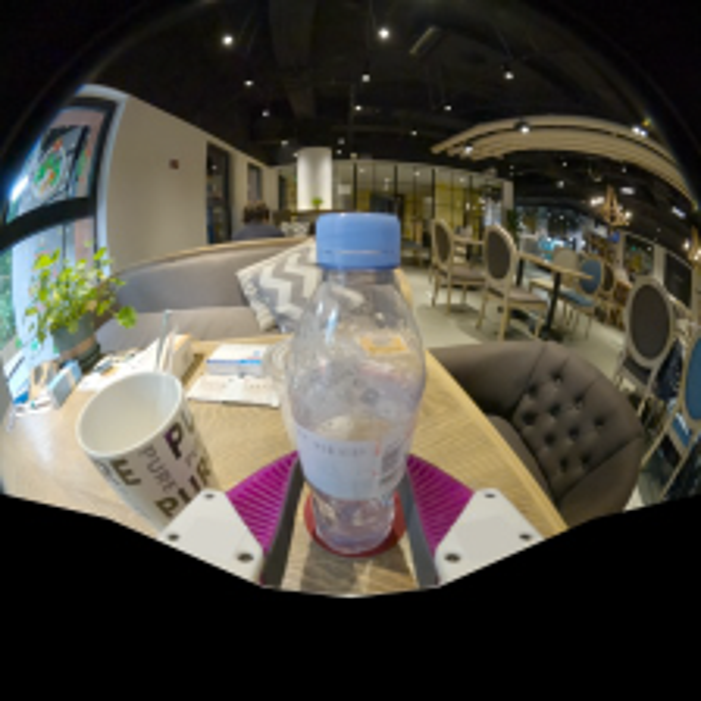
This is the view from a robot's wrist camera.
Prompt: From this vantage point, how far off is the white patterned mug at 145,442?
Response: ~0.10 meters

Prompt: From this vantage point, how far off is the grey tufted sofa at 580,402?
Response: ~0.46 meters

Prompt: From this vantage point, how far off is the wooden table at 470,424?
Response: ~0.31 meters

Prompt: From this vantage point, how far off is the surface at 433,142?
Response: ~4.43 meters

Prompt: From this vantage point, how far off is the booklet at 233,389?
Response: ~0.36 meters

